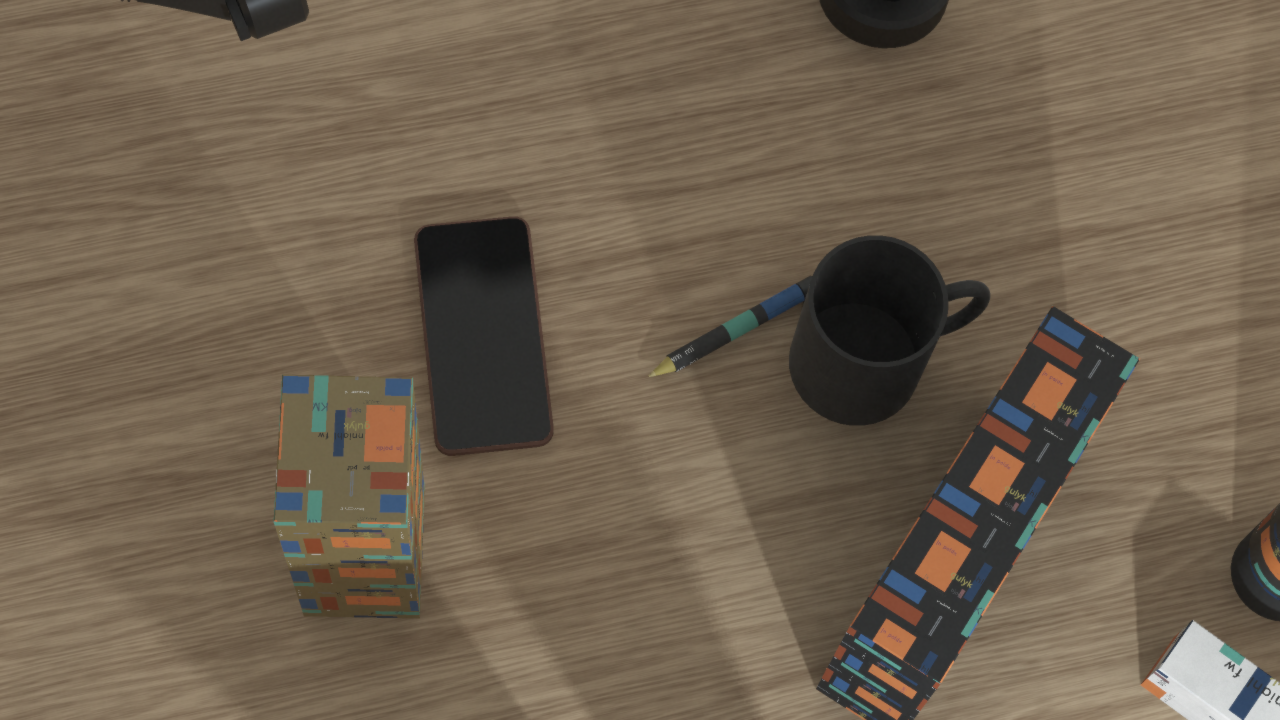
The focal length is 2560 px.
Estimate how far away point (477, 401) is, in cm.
157.1
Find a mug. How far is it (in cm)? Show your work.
Pixel: (874, 323)
Edge pixels: (813, 275), (924, 369)
Size in pixels = √((924 − 813)² + (369 − 275)²) = 145 px
Actual size ≈ 8.9 cm
Depth = focal length × actual size ÷ size in pixels = 2560 × 8.9 ÷ 145 = 157.1 cm
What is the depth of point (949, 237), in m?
1.632
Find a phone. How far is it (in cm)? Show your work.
Pixel: (483, 336)
Edge pixels: (472, 220), (495, 451)
Size in pixels = √((495 − 472)² + (451 − 220)²) = 232 px
Actual size ≈ 15.2 cm
Depth = focal length × actual size ÷ size in pixels = 2560 × 15.2 ÷ 232 = 167.7 cm
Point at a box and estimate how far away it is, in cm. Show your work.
Pixel: (977, 521)
Edge pixels: (932, 496), (1021, 551)
Size in pixels = √((1021 − 932)² + (551 − 496)²) = 105 px
Actual size ≈ 5.7 cm
Depth = focal length × actual size ÷ size in pixels = 2560 × 5.7 ÷ 105 = 139.0 cm
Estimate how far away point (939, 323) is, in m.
1.499
